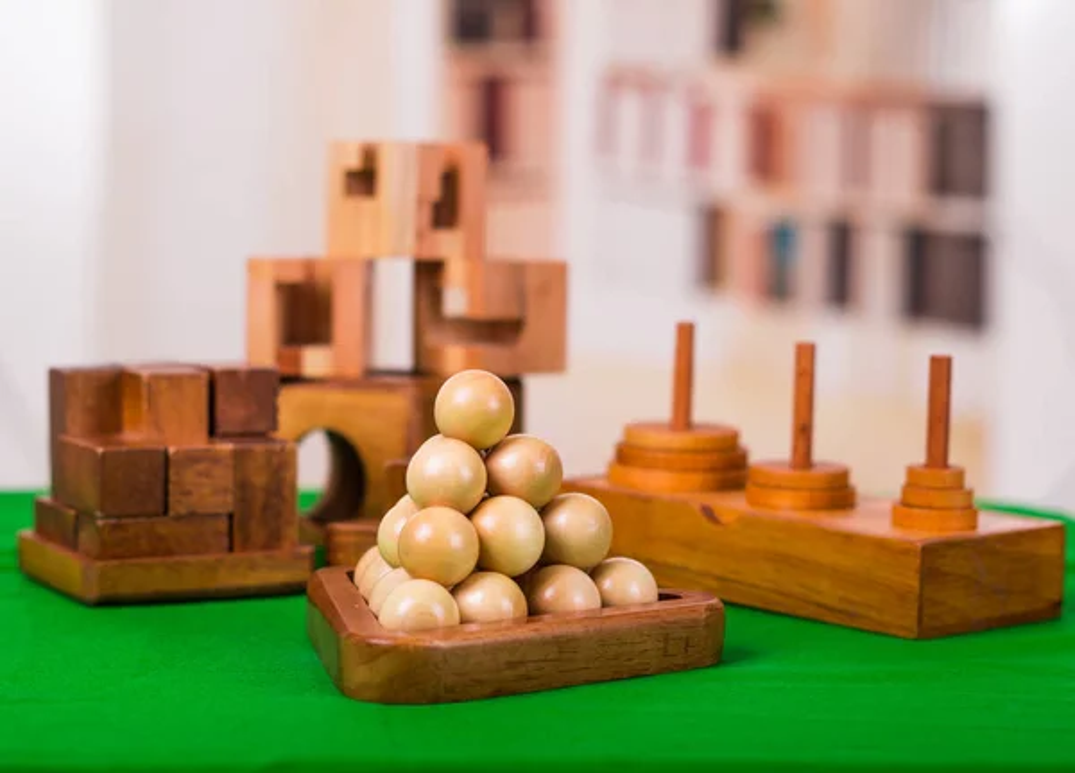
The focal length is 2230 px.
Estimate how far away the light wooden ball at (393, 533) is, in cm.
64.6
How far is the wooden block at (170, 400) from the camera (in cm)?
74.7
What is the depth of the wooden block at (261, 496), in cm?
75.5
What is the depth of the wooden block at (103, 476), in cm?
73.6
